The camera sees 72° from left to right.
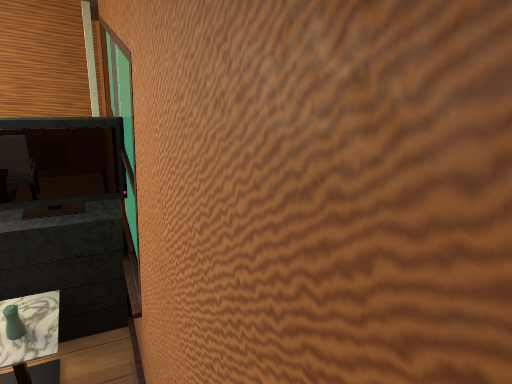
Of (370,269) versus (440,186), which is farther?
(370,269)

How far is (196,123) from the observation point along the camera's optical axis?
2.751 feet

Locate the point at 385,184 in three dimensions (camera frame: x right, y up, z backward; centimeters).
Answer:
(11.8, 0.7, -31.9)

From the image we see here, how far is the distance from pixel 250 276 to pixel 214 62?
416 millimetres

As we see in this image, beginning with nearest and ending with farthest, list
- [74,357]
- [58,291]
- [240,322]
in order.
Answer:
[240,322] < [58,291] < [74,357]

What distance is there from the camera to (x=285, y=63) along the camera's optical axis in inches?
17.82

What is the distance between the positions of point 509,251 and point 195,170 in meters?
0.737

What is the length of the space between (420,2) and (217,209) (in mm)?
564

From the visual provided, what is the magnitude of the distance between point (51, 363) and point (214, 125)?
10.464 ft

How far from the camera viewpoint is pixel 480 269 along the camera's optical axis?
0.247 metres

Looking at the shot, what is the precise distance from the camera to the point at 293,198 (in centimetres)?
46.8

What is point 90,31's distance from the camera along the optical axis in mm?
3528

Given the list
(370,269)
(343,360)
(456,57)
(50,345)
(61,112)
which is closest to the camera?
(456,57)

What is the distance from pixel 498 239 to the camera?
0.234 meters

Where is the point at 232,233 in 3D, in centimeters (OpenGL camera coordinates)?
(-4.6, -8.2, -69.1)

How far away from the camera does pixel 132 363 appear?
3.077 metres

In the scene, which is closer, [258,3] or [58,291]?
[258,3]

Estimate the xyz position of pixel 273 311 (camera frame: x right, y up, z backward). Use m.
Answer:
(0.028, -0.190, -0.558)

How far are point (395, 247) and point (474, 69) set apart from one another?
15.6 cm

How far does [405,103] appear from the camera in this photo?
0.954 ft

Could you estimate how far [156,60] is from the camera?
1.190 meters

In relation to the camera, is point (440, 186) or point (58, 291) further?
point (58, 291)
